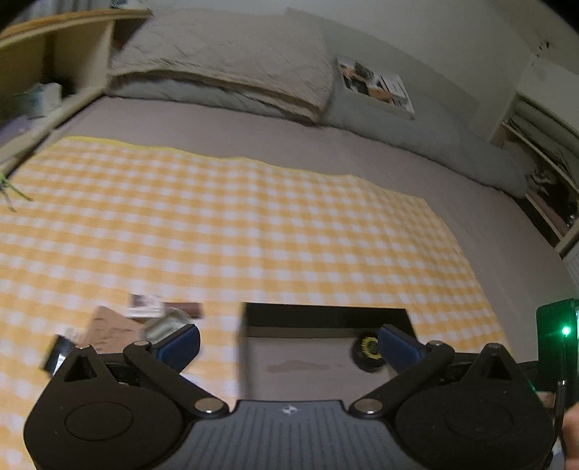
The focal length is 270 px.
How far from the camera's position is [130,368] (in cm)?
8.3

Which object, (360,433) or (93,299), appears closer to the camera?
(360,433)

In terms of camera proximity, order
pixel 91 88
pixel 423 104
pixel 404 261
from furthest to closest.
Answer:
pixel 423 104 > pixel 91 88 > pixel 404 261

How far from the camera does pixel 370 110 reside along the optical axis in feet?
2.698

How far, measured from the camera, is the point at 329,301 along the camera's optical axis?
363 mm

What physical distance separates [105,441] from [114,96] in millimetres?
933

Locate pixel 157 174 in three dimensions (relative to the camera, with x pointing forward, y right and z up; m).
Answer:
(0.431, -0.237, 0.169)

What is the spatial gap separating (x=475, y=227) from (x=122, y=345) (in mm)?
903

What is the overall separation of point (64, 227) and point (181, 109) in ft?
1.724

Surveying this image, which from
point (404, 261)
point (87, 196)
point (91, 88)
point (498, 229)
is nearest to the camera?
point (87, 196)

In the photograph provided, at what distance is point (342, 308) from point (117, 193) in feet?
1.259

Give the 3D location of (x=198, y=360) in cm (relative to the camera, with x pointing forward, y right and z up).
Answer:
(26.2, -9.4, -9.7)

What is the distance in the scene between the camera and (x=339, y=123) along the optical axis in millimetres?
830

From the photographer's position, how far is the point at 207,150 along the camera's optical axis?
533 mm

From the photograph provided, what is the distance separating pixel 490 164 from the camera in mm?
985

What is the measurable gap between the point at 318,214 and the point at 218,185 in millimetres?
190

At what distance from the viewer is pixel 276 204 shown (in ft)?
1.554

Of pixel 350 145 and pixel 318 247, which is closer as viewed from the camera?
pixel 318 247

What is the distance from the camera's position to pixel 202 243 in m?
0.370

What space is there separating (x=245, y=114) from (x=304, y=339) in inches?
28.09

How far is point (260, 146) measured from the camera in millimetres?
605

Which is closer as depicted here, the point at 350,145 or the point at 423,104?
the point at 350,145

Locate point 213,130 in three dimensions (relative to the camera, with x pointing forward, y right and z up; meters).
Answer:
(0.607, -0.189, 0.347)
